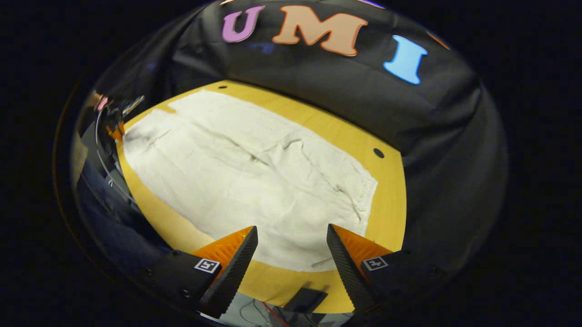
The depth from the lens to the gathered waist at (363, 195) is 32.1 cm.
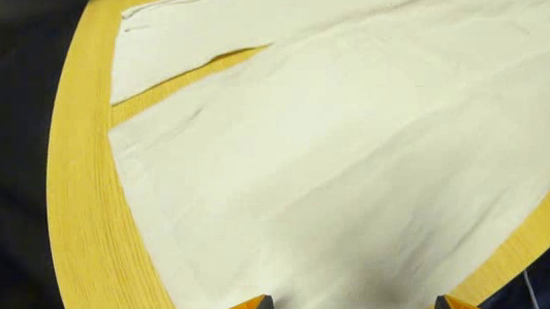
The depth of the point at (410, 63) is 24.6 cm.
